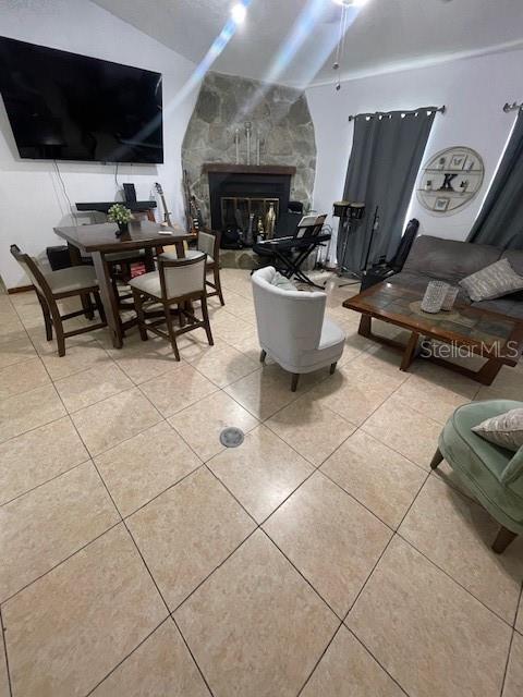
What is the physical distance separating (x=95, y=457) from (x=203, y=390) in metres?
0.75

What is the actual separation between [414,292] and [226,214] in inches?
123

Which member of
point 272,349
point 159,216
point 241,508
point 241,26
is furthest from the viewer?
point 159,216

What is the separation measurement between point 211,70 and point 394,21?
2.31 metres

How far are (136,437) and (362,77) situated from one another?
4786 millimetres

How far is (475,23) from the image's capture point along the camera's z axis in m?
2.34

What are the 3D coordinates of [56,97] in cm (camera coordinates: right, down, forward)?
(-202, -248, 283)

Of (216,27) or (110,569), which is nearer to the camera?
(110,569)

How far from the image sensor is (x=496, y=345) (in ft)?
6.27

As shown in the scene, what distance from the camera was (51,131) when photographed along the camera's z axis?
2.90 meters

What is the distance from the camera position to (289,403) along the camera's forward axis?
1.97 meters

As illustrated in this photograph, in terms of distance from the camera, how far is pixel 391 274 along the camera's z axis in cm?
335

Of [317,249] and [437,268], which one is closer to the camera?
[437,268]

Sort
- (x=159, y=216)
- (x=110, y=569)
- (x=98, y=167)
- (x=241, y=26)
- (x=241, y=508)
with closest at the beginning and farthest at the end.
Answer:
1. (x=110, y=569)
2. (x=241, y=508)
3. (x=241, y=26)
4. (x=98, y=167)
5. (x=159, y=216)

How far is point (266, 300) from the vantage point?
1.79 m

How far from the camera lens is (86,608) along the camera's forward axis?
1030mm

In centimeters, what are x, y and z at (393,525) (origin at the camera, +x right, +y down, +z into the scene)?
(61, 81, 132)

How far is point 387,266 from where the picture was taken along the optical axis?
3580 millimetres

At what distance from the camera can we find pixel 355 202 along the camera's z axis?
4.03m

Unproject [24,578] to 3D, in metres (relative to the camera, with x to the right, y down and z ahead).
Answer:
(-0.90, 0.88, 1.10)

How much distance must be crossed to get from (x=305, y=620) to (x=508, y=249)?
3601 millimetres

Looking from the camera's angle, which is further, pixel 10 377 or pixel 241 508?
pixel 10 377

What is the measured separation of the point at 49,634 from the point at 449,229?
4523 mm
